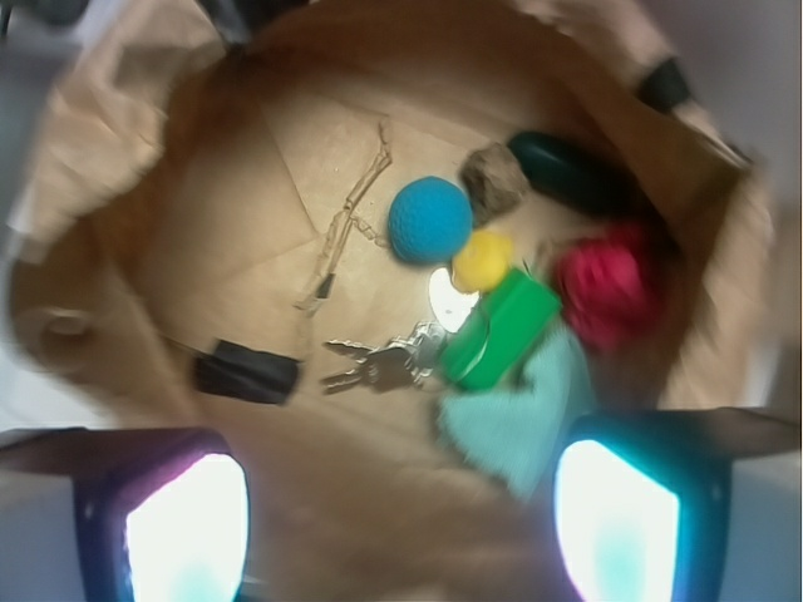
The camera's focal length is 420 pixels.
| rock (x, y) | column 493, row 178 |
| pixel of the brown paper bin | column 151, row 250 |
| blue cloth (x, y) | column 522, row 415 |
